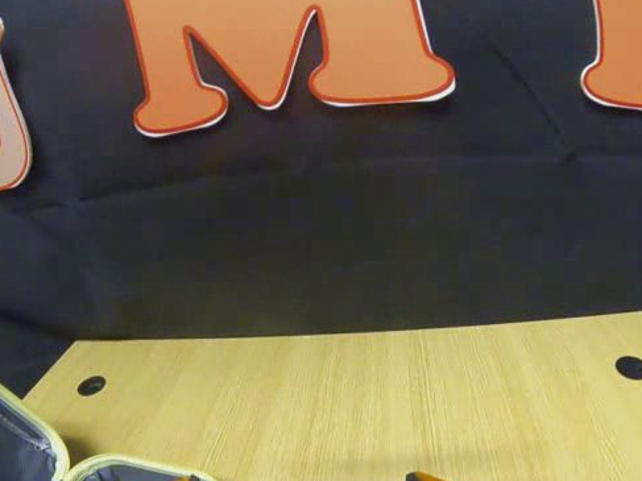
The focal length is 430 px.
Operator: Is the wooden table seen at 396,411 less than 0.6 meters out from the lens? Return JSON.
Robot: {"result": true}
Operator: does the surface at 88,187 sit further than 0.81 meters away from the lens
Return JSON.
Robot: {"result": false}
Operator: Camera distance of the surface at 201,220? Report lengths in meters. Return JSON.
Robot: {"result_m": 0.559}
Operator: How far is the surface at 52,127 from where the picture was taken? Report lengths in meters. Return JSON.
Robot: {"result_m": 0.486}
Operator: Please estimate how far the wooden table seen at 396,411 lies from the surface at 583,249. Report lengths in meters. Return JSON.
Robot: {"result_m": 0.361}
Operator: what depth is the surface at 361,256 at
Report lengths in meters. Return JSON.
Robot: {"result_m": 0.572}
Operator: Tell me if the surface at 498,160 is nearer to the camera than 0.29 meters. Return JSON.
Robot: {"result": false}
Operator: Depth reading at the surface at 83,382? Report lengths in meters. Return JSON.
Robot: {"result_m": 0.615}
